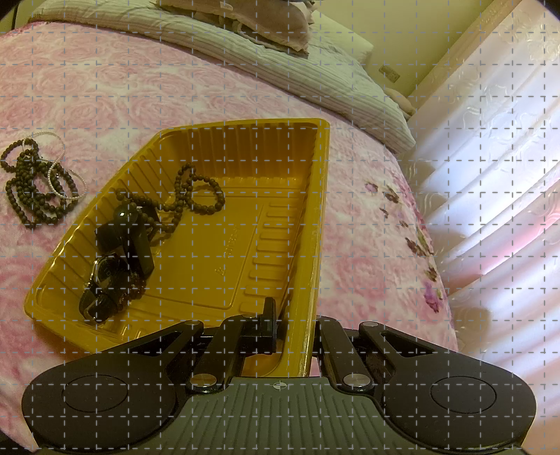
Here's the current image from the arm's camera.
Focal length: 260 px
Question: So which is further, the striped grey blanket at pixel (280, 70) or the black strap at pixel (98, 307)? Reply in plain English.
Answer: Between the black strap at pixel (98, 307) and the striped grey blanket at pixel (280, 70), the one that lies farther from the camera is the striped grey blanket.

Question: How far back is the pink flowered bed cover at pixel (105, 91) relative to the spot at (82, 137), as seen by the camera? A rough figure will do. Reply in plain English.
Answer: The depth gap between the spot at (82, 137) and the farther pink flowered bed cover at pixel (105, 91) is 65 millimetres.

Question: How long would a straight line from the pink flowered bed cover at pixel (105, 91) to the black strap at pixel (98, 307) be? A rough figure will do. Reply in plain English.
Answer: The segment joining the pink flowered bed cover at pixel (105, 91) and the black strap at pixel (98, 307) has a length of 402 millimetres.

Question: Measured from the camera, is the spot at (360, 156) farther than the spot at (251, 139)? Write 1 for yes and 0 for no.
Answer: 1

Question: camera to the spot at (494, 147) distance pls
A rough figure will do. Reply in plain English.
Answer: The distance from the camera to the spot at (494, 147) is 890 millimetres.

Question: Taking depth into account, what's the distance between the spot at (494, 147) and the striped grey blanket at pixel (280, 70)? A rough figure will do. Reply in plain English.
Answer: The real-world distance between the spot at (494, 147) and the striped grey blanket at pixel (280, 70) is approximately 1084 millimetres.

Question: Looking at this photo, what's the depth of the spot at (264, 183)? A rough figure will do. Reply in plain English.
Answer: The distance between the lens and the spot at (264, 183) is 292 millimetres.

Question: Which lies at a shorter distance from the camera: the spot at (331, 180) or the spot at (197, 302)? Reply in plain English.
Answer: In the comparison between the spot at (331, 180) and the spot at (197, 302), the closer to the camera is the spot at (197, 302).

